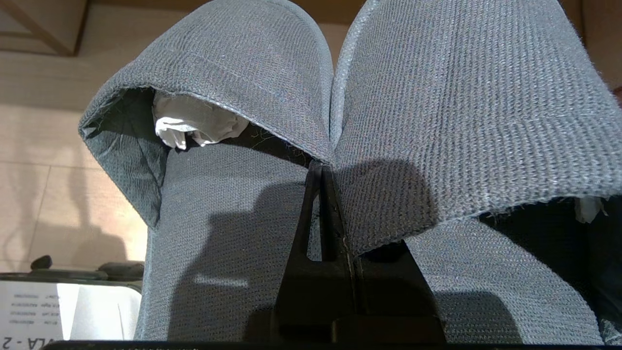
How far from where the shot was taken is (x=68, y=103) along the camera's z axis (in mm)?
672

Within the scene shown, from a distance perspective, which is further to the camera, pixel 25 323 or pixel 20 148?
pixel 20 148

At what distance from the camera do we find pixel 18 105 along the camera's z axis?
26.43 inches

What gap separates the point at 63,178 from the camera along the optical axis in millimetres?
644

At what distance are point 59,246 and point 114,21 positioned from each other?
0.496 meters

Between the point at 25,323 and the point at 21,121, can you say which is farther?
the point at 21,121

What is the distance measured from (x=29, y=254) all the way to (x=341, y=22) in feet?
2.607

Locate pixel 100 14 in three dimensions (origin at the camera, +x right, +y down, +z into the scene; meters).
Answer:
(-0.471, -0.368, 0.709)

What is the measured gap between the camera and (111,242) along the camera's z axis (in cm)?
62.2

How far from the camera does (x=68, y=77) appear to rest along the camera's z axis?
683mm

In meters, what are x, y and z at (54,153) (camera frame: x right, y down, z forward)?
(-0.529, -0.052, 0.653)

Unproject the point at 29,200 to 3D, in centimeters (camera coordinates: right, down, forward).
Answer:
(-56.3, 4.4, 63.6)

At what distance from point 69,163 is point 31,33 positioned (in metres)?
0.260

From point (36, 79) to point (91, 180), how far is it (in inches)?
10.34

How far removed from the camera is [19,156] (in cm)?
65.1

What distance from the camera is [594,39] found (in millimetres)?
695

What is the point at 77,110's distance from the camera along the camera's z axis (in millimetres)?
672

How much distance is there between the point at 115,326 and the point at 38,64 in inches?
25.33

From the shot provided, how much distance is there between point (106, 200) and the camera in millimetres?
637

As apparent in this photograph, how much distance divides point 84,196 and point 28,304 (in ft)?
1.031
